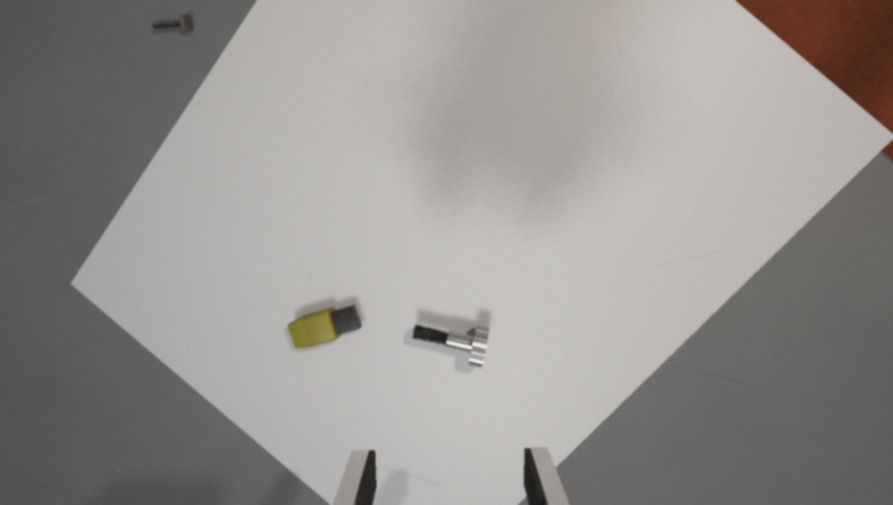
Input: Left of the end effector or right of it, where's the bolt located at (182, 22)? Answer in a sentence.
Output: Pretty sure it's left.
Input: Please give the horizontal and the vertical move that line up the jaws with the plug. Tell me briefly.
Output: 6.0 centimeters left and 0.3 centimeters up, roughly.
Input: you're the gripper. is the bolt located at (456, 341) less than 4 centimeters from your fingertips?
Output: No
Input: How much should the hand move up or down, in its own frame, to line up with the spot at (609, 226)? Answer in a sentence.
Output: Go 5.3 centimeters up.
